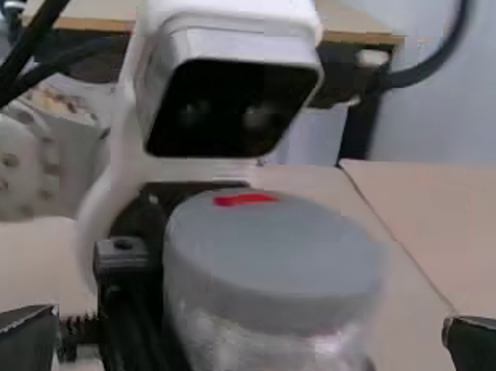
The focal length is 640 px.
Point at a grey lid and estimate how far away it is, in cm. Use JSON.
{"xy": [271, 263], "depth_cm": 12.5}
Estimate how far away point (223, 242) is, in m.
0.13
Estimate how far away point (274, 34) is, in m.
0.15
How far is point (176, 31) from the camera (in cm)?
14.4
